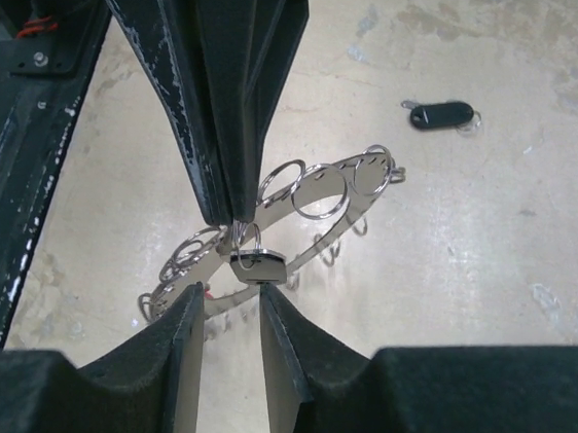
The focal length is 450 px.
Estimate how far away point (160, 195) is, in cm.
36.3
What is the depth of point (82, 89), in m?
0.425
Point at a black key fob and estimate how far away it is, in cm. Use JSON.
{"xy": [445, 115], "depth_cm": 35.3}
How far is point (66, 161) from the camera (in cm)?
39.1
